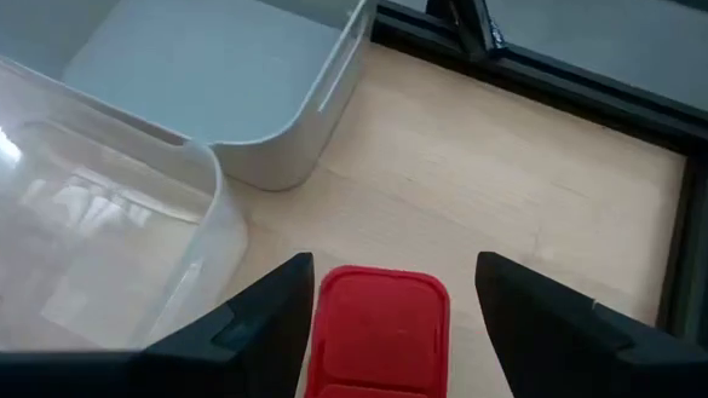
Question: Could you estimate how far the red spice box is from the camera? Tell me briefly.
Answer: Approximately 0.135 meters.

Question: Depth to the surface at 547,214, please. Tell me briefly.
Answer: It's roughly 0.231 meters from the lens.

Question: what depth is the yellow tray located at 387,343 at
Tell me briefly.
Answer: I don't see the yellow tray anywhere in the frame.

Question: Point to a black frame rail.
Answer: 577,101

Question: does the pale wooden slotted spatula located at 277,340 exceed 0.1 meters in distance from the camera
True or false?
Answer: I can't answer that: there isn't a pale wooden slotted spatula in the photo.

